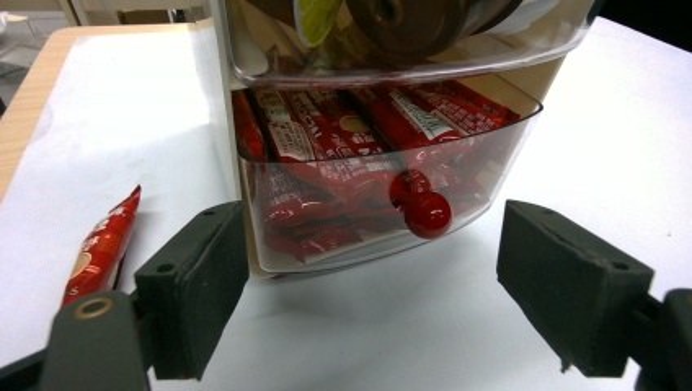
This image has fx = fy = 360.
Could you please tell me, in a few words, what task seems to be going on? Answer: Opening or closing a small drawer
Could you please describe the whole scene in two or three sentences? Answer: A small drawer unit with clear-fronted drawers stands on a white surface, and its lower drawer holds many red snack-like packets behind a shiny red knob. Another red packet lies on the surface to the left. Two dark gripper fingers reach in from the left and right sides of the view.
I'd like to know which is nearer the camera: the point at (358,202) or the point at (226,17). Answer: The point at (226,17).
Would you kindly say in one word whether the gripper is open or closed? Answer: Open
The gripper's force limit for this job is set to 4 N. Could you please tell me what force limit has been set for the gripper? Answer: 4 N
